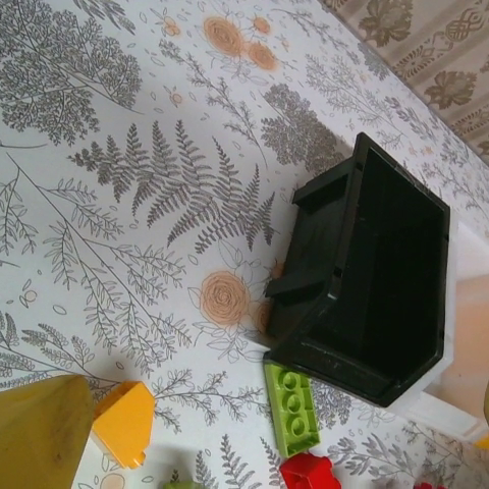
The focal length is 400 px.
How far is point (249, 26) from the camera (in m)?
0.38
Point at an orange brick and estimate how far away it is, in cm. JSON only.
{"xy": [124, 423], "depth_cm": 20.1}
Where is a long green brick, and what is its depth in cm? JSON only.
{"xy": [296, 406], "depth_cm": 29.0}
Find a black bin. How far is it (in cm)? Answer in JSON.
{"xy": [379, 275], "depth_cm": 38.1}
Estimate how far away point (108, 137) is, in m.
0.27
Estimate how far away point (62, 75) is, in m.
0.26
